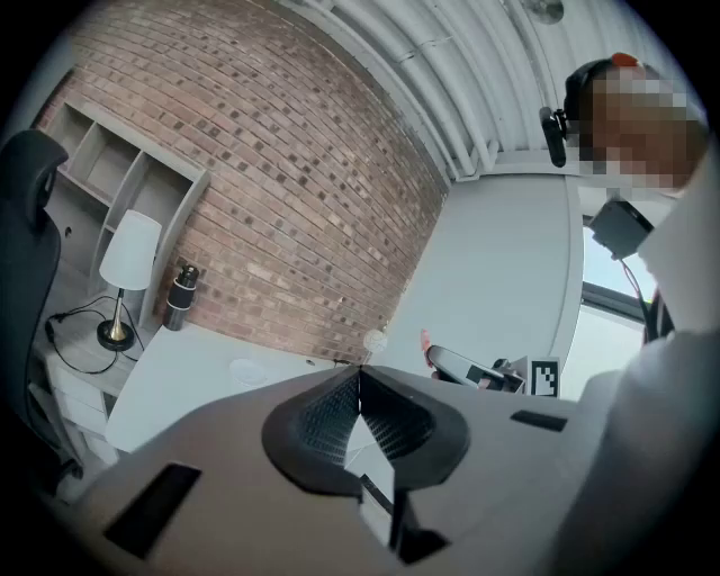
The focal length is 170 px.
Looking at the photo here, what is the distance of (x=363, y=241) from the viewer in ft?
3.32

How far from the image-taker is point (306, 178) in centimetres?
72.5

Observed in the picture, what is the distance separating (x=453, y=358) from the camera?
199 millimetres

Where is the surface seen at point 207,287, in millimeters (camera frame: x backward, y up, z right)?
(-589, -17, -639)

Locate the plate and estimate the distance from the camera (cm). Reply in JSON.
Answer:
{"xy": [248, 369], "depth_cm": 55.3}

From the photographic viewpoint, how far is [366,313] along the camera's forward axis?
1.17 m

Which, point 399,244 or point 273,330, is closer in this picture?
point 273,330

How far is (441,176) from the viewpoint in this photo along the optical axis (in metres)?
1.35

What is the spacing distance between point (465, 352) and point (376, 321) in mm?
655

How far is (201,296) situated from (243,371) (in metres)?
0.37

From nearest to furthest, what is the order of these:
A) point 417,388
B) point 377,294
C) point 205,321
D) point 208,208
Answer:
1. point 417,388
2. point 208,208
3. point 205,321
4. point 377,294

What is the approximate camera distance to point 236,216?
23.63 inches

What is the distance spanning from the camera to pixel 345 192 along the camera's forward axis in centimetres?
86.6

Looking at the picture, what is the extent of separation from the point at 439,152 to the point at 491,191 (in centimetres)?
60.9

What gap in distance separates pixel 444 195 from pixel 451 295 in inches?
39.49

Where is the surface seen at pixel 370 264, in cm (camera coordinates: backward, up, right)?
(-108.6, 12.0, 8.6)

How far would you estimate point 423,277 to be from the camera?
132.7 cm

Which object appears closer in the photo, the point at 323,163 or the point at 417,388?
the point at 417,388
